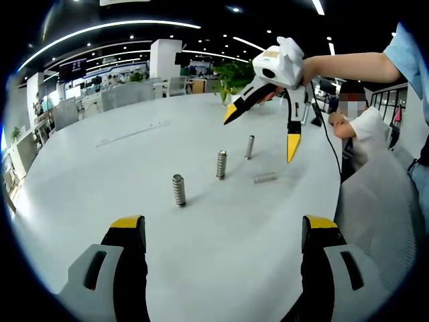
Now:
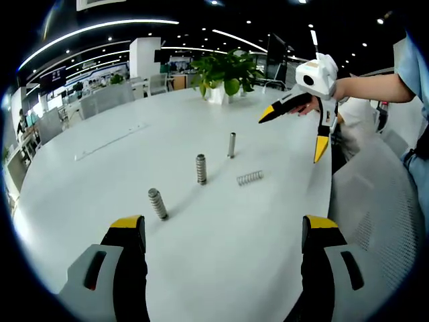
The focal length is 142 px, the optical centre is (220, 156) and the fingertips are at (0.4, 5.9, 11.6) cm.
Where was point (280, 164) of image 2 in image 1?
[293, 169]
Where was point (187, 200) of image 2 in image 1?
[205, 192]
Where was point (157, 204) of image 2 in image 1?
[179, 190]
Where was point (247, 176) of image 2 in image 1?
[262, 176]
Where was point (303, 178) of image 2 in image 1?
[314, 183]
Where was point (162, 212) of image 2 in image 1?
[181, 199]
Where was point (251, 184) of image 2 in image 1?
[265, 184]
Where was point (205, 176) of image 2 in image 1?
[224, 171]
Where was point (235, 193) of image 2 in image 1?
[250, 190]
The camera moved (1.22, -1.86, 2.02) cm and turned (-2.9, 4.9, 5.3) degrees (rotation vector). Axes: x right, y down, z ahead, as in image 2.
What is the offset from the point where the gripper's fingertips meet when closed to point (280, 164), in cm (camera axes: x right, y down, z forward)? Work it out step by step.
Match in image 1: (293, 169)
Lens distortion: small
Corrected for the turn = (293, 169) rotated by (2.9, -4.9, -5.3) degrees = (279, 155)
Shift in y = 155 - 164 = -9 px, too small to triangulate
Depth by eye: about 30.6 cm
Right of the camera: about 13.8 cm
Down from the camera: about 1.8 cm
From the fingertips = (right, down, depth) - fingertips = (13.8, 1.8, 30.6) - (0.4, 5.9, 11.6) = (13.4, -4.1, 19.0) cm
Between the fingers? no
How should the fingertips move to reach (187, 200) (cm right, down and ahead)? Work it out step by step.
Match in image 1: (205, 192)
Lens distortion: too large to triangulate
Depth by eye: about 21.9 cm
Right of the camera: about -5.4 cm
Down from the camera: about 7.1 cm
From the fingertips = (right, down, depth) - fingertips = (-5.4, 7.1, 21.9) - (0.4, 5.9, 11.6) = (-5.8, 1.2, 10.3) cm
Between the fingers? no
